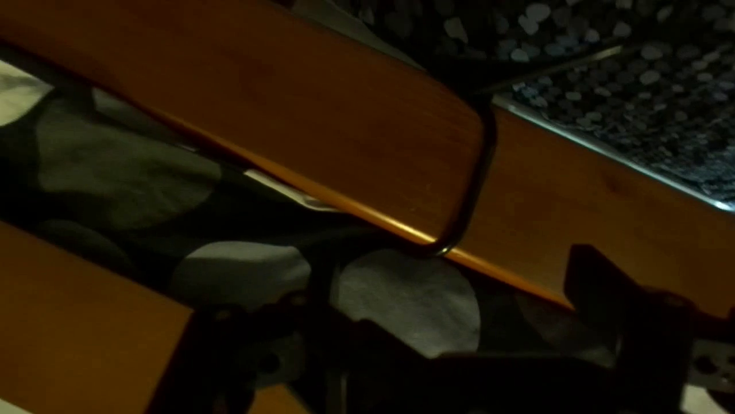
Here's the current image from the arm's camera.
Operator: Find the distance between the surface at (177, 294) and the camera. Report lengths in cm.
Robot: About 22.5 cm.
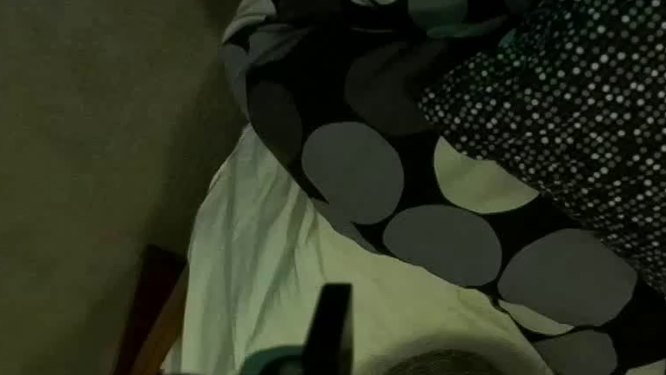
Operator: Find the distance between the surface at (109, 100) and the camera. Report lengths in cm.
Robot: About 131.3 cm.
